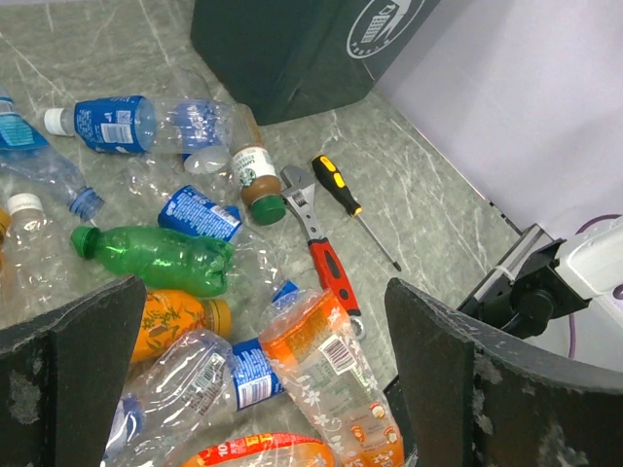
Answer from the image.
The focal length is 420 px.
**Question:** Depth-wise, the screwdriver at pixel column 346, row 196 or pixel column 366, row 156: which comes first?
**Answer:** The screwdriver at pixel column 346, row 196.

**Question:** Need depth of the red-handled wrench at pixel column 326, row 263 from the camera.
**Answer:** About 52.5 cm.

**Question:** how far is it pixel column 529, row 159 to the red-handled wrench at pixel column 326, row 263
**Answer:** About 45.9 cm.

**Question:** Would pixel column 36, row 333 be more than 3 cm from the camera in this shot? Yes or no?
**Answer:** Yes.

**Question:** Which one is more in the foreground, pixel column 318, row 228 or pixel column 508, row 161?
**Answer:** Pixel column 318, row 228.

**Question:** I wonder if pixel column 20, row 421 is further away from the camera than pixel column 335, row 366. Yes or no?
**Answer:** No.

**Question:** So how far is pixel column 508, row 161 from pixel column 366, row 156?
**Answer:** About 27.7 cm.

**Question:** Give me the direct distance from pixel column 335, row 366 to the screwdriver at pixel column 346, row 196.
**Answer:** About 28.5 cm.

